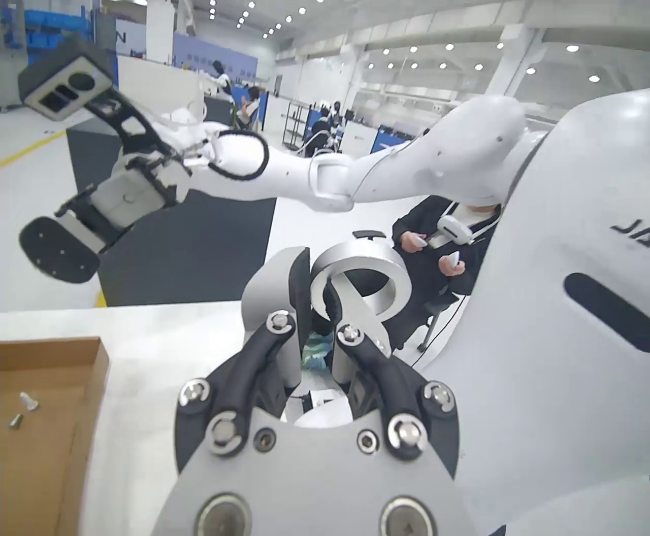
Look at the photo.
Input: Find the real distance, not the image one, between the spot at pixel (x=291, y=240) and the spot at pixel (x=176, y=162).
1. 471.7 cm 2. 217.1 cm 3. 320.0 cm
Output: 2
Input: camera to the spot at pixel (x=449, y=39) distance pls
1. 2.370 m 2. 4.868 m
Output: 2
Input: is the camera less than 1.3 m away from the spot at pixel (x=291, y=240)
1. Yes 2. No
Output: 2
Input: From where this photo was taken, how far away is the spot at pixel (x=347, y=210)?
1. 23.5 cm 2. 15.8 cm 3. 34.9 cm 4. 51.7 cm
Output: 4
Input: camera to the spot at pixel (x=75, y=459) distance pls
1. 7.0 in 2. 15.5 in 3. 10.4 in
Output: 3
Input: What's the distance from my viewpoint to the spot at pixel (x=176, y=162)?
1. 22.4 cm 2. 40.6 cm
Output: 1
